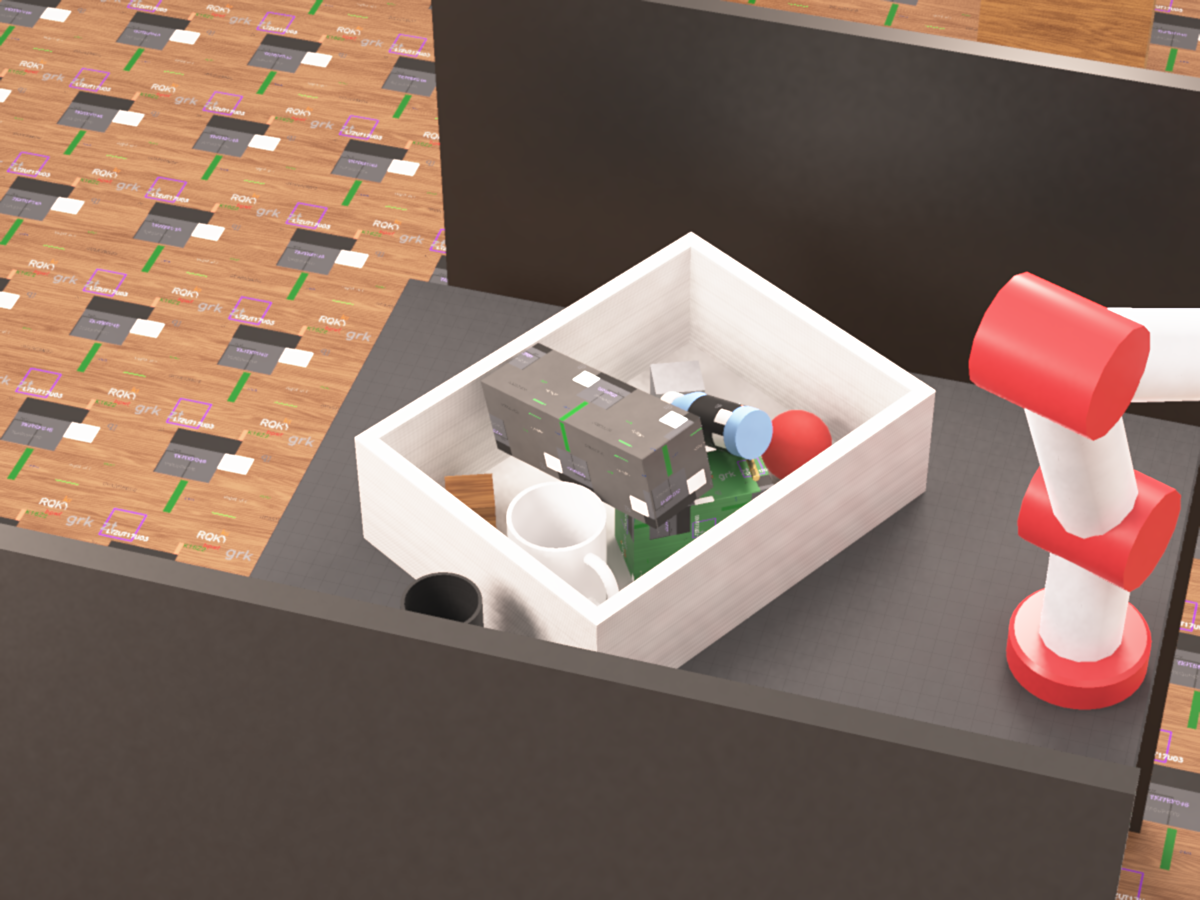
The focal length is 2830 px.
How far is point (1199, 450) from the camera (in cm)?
255.6
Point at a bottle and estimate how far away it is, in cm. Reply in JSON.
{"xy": [727, 423], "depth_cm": 238.7}
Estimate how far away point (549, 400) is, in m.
2.394
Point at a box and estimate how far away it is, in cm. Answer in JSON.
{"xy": [598, 434], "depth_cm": 234.1}
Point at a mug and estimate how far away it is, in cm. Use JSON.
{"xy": [565, 536], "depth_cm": 243.4}
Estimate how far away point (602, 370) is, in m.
2.587
